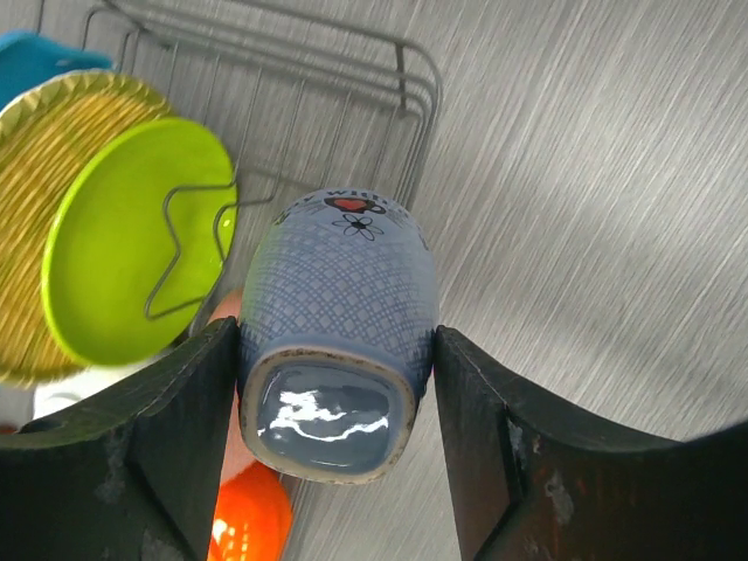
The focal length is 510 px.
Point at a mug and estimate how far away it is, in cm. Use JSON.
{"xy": [340, 291], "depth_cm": 12.5}
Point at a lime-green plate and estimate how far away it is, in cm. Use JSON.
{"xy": [110, 244], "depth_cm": 25.8}
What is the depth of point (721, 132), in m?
0.278
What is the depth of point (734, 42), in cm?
26.9
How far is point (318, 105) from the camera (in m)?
0.334
